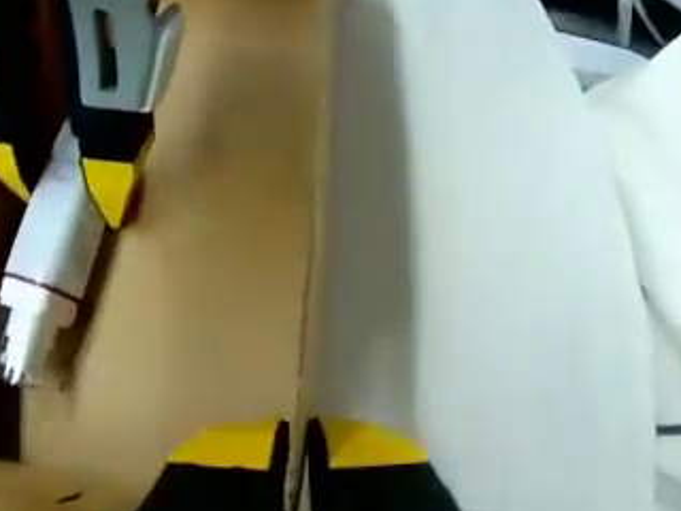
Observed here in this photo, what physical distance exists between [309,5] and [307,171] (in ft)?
0.363

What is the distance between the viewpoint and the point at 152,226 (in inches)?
7.17

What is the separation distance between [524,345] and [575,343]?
25 mm

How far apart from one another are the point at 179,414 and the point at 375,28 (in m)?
0.211

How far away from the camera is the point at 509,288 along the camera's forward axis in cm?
17.4

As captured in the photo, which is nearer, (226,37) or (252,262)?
(252,262)

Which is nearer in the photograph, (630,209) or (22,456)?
(22,456)

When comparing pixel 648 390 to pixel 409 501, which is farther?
pixel 648 390

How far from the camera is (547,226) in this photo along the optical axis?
0.183 meters

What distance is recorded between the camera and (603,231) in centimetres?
18.2

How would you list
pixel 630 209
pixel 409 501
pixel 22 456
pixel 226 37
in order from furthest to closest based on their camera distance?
pixel 226 37 > pixel 630 209 > pixel 22 456 > pixel 409 501

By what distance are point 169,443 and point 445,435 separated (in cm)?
10.5

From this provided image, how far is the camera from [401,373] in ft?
0.538

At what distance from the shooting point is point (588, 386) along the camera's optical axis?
0.160m

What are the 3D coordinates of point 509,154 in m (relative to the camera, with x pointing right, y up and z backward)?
(0.080, 0.045, -0.194)

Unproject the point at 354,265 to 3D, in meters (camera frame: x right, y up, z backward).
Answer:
(0.006, -0.004, -0.178)

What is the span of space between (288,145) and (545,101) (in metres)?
0.135

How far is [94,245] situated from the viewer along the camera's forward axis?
0.166m

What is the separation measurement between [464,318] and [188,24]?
213 millimetres

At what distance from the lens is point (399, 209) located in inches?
7.31

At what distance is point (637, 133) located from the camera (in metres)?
0.198

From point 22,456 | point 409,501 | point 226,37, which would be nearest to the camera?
point 409,501

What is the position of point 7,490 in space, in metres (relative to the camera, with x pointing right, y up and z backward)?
(-0.102, -0.078, -0.098)
